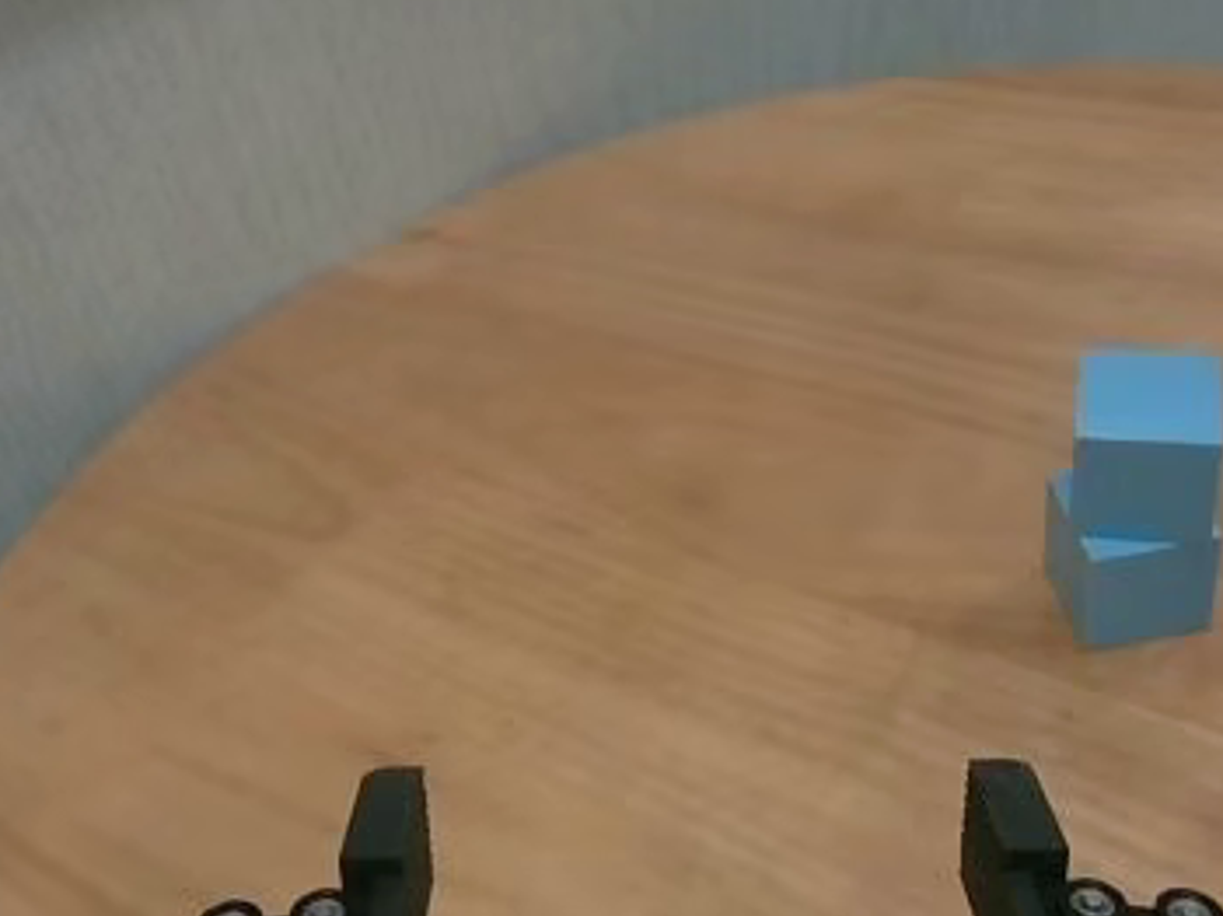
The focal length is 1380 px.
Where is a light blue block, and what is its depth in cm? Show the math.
Location: (1151, 410)
Endpoints: (1149, 354), (1149, 540)
Span in pixels = 540 − 354 = 186 px
Physical span ≈ 4.1 cm
Depth = focal length × physical span / span in pixels = 1380 × 4.1 / 186 = 30.4 cm
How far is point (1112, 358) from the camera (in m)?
0.306
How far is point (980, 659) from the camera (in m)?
0.324
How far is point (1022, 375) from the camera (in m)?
0.401
